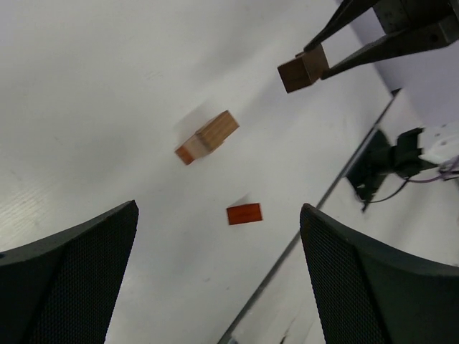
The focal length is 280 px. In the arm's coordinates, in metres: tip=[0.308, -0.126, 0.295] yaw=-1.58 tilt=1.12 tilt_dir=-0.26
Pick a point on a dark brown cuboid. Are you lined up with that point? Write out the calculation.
Dark brown cuboid: pixel (299, 72)
Spot straight below the gripper: (131, 216)
Offset right in the image ≈ 0.114 m
Offset up in the image ≈ 0.140 m
Image right, in the arm's axes = (cos(yaw), sin(yaw)) = (cos(-1.58), sin(-1.58)) = (-0.009, -1.000)
Image up, in the arm's axes = (-sin(yaw), cos(yaw)) = (1.000, -0.009)
Move = offset right * image right + offset up * image up = 0.114 * (-0.009, -1.000) + 0.140 * (1.000, -0.009) = (0.139, -0.115) m
Goal = tip + move = (0.308, -0.126) + (0.139, -0.115) = (0.447, -0.241) m
Distance to move = sqrt(0.139^2 + (-0.115)^2) = 0.180 m
Lined up (within 0.02 m)? 0.180 >= 0.02, so no
